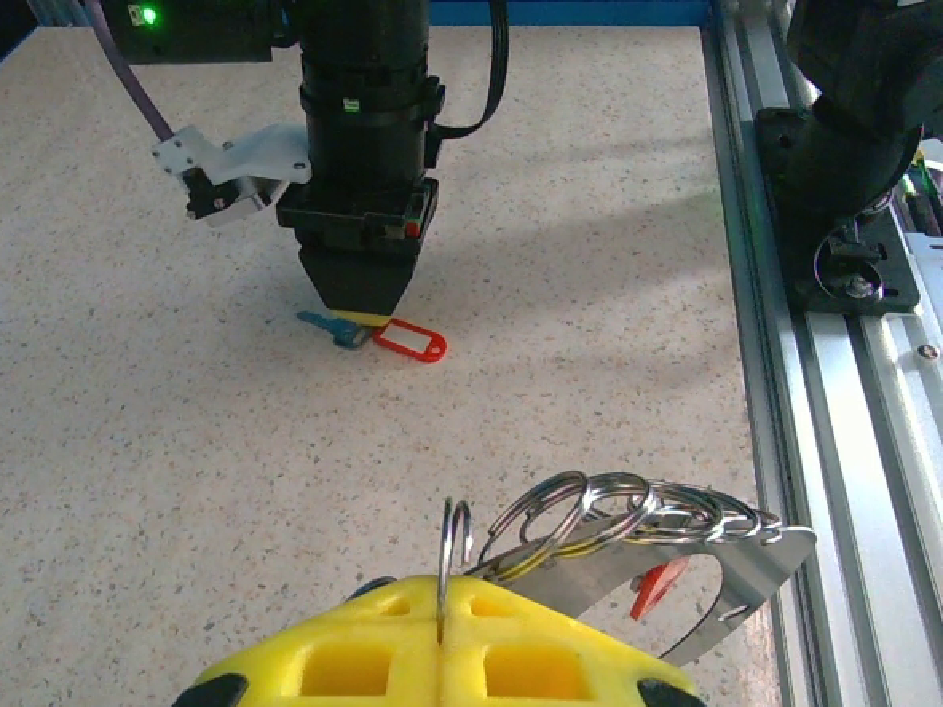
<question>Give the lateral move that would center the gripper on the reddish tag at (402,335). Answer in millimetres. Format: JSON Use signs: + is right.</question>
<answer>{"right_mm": -25}</answer>
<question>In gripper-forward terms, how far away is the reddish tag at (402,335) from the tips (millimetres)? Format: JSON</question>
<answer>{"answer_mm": 286}</answer>
